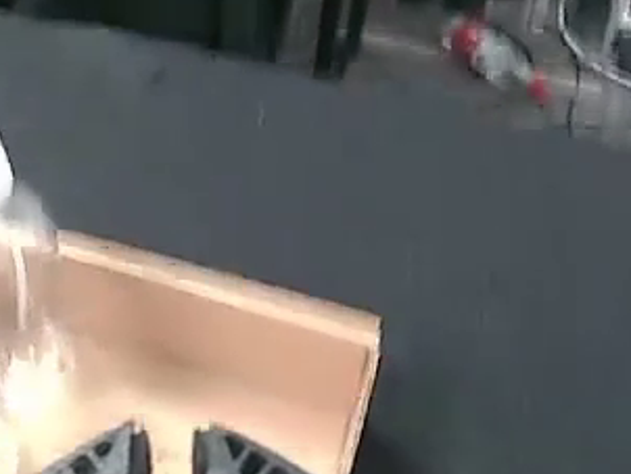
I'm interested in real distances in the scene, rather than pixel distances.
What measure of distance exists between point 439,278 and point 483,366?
0.04m

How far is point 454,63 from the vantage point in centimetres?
151.7

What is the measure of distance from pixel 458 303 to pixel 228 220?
9.6cm

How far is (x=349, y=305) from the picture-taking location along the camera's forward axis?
363 millimetres

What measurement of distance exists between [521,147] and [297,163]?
97 millimetres

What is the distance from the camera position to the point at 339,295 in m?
0.36

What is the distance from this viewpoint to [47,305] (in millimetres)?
343

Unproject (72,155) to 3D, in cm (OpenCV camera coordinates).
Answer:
(-10.3, -3.5, 39.8)

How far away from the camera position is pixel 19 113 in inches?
16.14

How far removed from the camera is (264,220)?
1.262 feet

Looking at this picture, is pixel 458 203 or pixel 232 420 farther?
pixel 458 203

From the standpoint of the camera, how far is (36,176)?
1.274ft

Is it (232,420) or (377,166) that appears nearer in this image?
(232,420)

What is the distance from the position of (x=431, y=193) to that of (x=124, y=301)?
140 millimetres

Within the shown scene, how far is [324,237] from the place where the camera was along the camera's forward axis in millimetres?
382

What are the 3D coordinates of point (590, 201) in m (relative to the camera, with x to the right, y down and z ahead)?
(0.112, -0.014, 0.405)

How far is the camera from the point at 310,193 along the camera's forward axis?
0.40 metres

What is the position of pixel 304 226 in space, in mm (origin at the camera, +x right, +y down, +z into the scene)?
(-5, -4, 385)

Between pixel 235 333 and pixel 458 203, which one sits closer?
pixel 235 333

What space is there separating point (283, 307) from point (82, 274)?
77 millimetres
